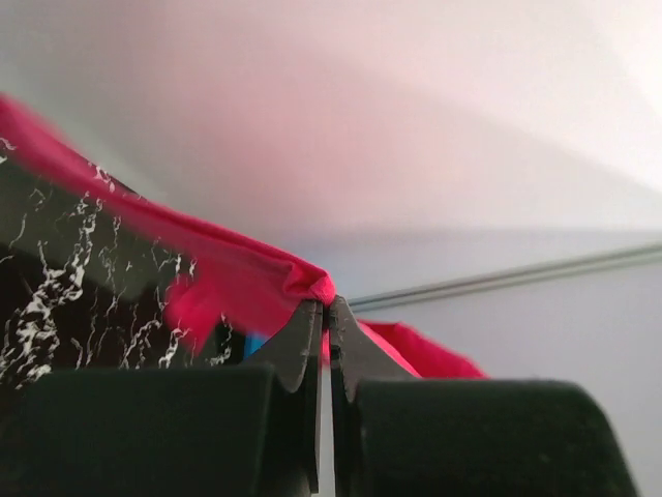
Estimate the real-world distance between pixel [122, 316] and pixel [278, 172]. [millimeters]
About 331 millimeters.

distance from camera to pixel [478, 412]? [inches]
About 1.3 inches.

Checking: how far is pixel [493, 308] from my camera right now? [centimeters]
About 90.4 centimeters.

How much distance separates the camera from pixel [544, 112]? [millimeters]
About 517 millimeters.

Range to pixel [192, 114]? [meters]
About 0.541 meters.

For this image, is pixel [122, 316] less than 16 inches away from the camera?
No.

